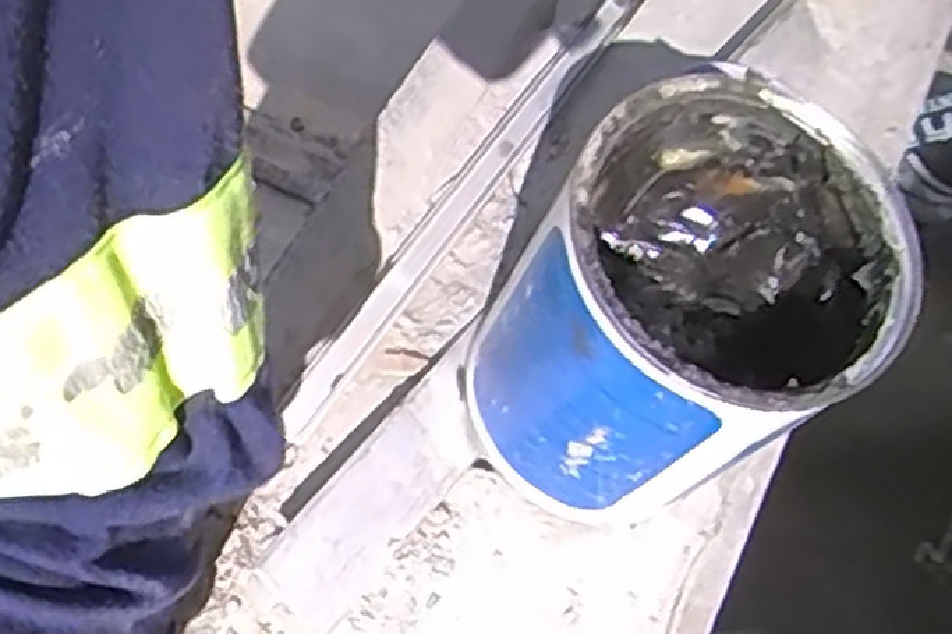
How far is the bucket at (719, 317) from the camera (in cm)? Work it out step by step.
Edges: (469, 417), (889, 174)
True size ≈ 15.4 cm
Size in the image = √((889 − 469)² + (417 − 174)²) = 485 px
Focal length ≈ 1030 px
Distance = focal length × true size ÷ size in the image = 1030 × 15.4 ÷ 485 = 32.7 cm
